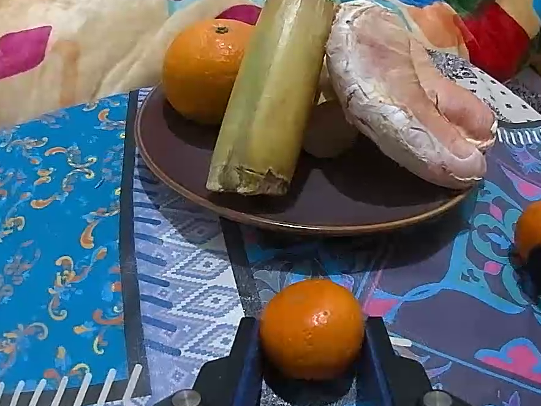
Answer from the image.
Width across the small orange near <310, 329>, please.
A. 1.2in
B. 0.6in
A. 1.2in
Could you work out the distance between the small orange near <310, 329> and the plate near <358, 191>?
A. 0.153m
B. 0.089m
B. 0.089m
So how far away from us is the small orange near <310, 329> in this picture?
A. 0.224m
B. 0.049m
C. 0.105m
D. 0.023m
C. 0.105m
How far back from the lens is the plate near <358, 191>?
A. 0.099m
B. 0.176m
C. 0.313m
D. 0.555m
B. 0.176m
